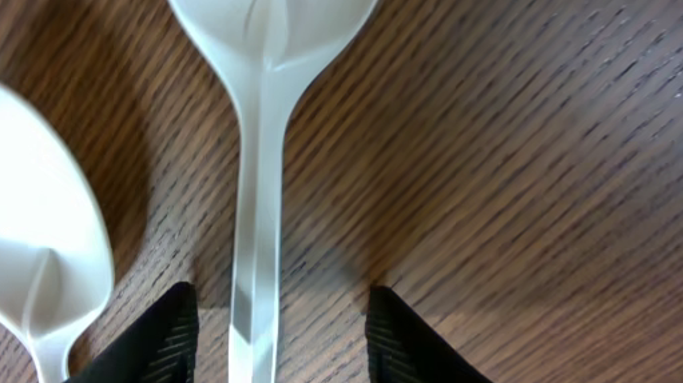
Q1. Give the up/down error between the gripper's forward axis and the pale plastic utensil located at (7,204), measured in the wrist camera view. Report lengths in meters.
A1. up 0.024

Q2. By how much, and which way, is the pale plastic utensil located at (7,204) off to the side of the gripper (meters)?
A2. left 0.055

